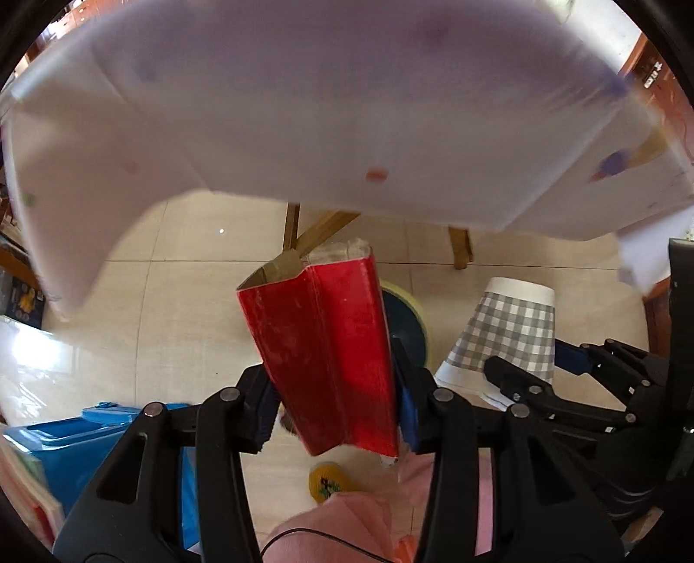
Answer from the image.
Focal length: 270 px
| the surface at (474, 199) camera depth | 18 centimetres |
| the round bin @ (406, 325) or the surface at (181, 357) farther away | the surface at (181, 357) |
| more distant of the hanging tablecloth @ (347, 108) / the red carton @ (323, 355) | the hanging tablecloth |
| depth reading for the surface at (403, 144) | 14 centimetres |
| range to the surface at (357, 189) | 18 centimetres |
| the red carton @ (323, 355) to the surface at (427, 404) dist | 4 centimetres |
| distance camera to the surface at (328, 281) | 8 centimetres |
